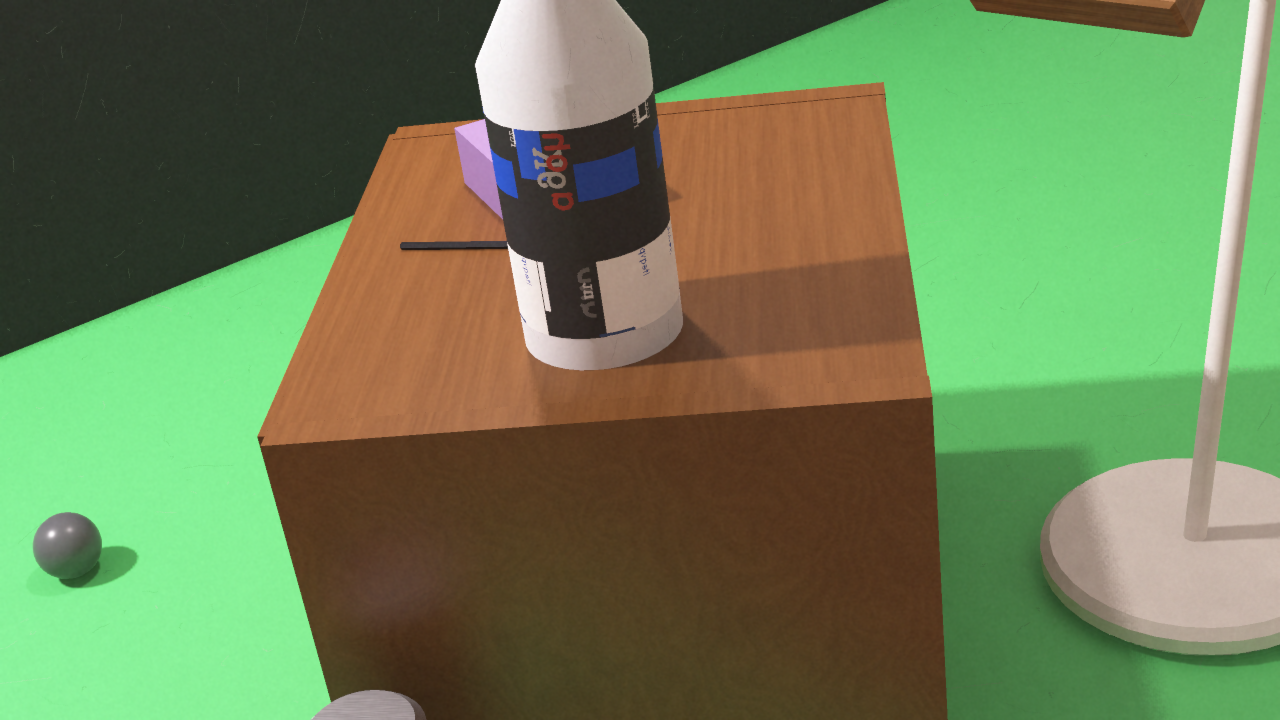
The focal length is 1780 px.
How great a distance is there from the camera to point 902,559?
2.376ft

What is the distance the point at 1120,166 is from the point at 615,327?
0.77m

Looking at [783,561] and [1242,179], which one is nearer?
[783,561]

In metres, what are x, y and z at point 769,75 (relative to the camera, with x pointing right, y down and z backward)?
(0.118, -0.258, -1.620)

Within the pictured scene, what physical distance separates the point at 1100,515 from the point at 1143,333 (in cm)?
22.8

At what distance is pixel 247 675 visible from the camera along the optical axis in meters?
0.97

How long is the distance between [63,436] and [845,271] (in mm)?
660

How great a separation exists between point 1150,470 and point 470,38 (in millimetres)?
719

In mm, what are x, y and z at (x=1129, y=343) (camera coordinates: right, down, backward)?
(316, -11, -1153)

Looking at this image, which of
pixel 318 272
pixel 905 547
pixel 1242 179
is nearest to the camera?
pixel 905 547

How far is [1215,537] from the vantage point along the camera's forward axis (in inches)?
37.15

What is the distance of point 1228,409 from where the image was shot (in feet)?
3.53

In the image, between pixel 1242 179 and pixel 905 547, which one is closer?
pixel 905 547

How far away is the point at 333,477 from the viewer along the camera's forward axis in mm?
720

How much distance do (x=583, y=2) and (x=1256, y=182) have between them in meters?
0.81

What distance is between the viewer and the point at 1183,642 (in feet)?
2.90

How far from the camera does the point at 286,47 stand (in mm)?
1382

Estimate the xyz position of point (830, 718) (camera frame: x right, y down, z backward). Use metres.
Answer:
(0.082, 0.155, -0.770)

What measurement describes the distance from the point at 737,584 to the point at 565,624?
2.98 inches

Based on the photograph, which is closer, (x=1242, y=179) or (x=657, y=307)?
(x=657, y=307)

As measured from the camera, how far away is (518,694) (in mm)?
774

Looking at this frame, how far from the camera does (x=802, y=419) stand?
0.69m

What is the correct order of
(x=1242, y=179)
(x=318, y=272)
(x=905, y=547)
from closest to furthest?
1. (x=905, y=547)
2. (x=1242, y=179)
3. (x=318, y=272)
